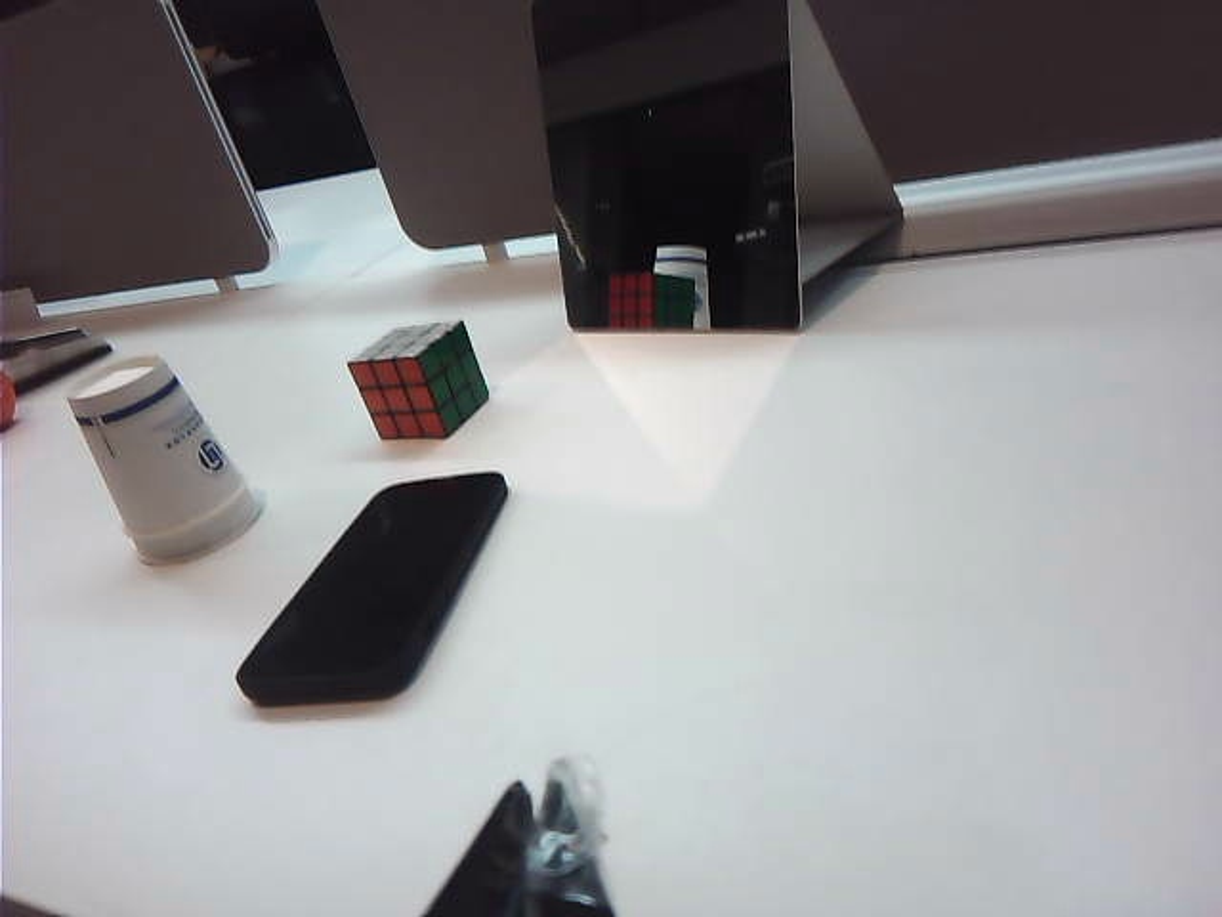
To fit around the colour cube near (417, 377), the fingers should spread 77 mm.
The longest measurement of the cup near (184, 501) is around 116 mm.
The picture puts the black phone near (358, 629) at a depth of 381 mm.
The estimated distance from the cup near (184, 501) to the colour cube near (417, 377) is 148 mm.
